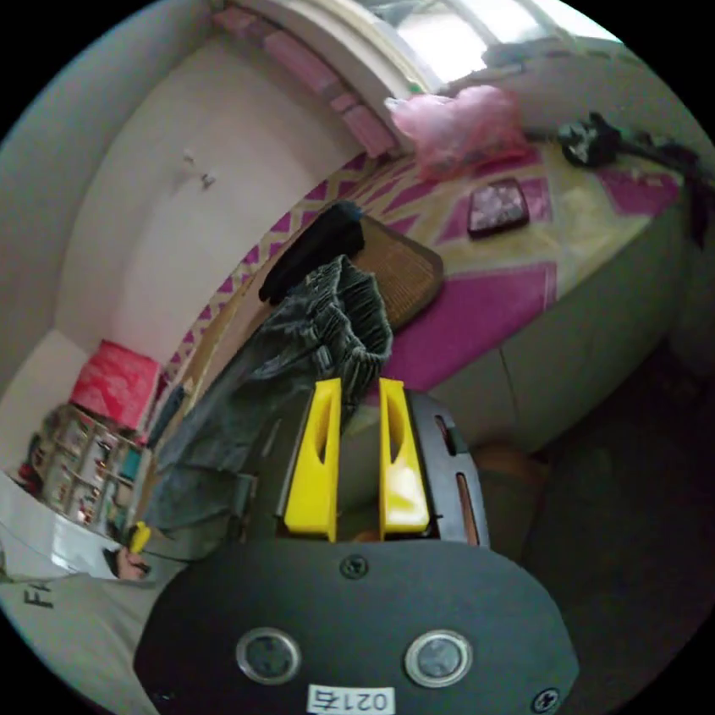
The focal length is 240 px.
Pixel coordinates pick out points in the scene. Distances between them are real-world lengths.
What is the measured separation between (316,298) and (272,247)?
192.0 centimetres

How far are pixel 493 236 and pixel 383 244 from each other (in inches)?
9.81

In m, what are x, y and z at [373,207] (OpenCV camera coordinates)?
(0.058, -0.562, 0.809)

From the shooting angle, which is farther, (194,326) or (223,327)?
(194,326)

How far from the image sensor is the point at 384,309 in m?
0.335

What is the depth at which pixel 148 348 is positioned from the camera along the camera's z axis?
2310 millimetres

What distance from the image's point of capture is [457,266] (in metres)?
0.301

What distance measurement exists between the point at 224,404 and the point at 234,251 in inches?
78.25

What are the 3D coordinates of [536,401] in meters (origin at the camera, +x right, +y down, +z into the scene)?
(0.243, 0.055, 0.269)

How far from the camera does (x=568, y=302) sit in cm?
18.2

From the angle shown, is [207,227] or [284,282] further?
[207,227]

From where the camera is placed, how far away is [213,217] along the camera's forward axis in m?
1.711

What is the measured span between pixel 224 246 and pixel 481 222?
2275 mm

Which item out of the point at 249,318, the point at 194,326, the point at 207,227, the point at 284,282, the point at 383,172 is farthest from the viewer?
the point at 194,326

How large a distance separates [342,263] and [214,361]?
81.5cm

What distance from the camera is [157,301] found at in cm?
203.1

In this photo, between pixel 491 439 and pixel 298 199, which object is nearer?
pixel 491 439

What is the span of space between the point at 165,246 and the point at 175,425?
1930 mm

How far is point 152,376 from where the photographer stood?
7.656 feet

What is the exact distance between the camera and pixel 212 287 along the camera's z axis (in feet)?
6.905

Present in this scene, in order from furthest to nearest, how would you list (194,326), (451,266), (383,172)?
(194,326)
(383,172)
(451,266)

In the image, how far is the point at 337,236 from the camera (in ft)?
1.770

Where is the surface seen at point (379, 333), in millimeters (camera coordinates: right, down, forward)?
(26, -29, 287)
